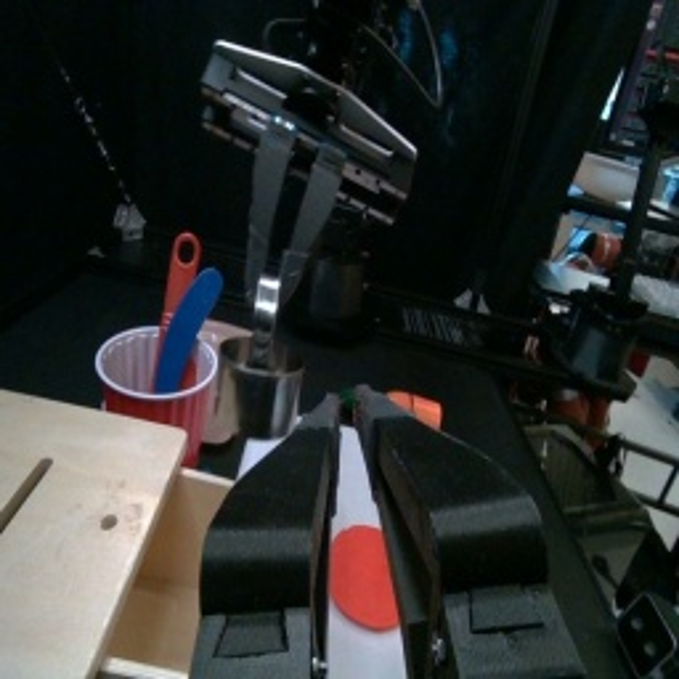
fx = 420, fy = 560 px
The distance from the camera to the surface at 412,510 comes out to 8 cm.
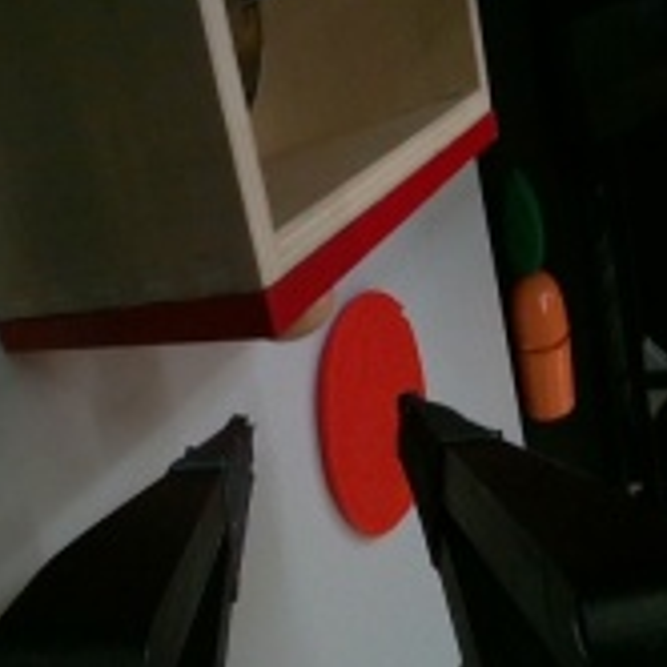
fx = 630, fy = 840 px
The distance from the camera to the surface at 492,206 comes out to 39 cm.
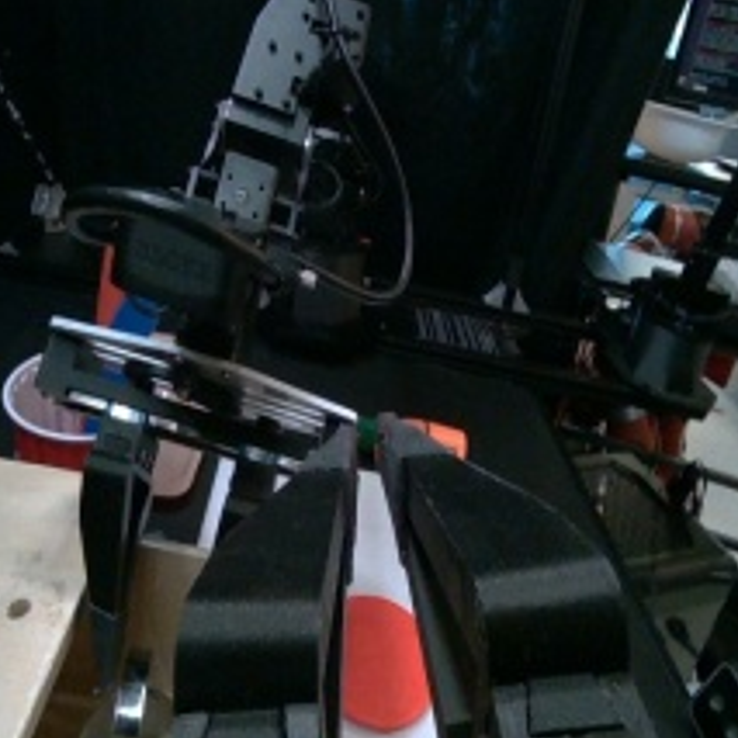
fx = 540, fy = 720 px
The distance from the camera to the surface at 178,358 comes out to 22 cm.
